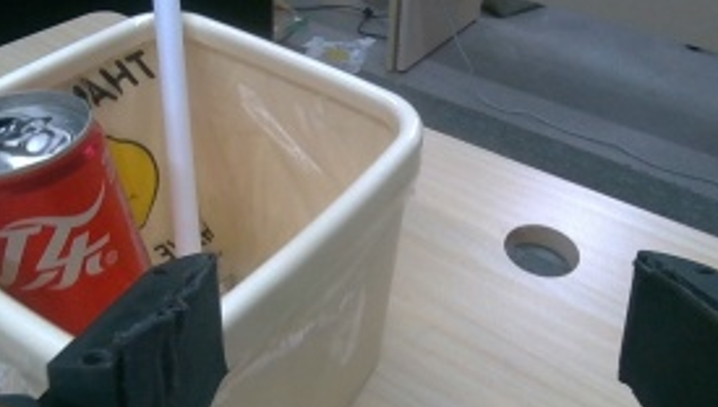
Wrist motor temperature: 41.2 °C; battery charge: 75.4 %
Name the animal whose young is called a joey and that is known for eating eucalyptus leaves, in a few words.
The koala

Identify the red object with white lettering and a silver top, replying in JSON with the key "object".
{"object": "soda can"}

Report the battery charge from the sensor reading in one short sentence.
The battery charge is 75.4 %.

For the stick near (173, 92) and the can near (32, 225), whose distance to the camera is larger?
The stick

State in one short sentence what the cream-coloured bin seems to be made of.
The bin seems to be made of plastic.

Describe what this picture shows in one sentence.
A cream bin holding a red drink can and a thin white stick-like object stands on a light wood-look desk with a round hole in it, with two dark gripper fingers in the foreground.

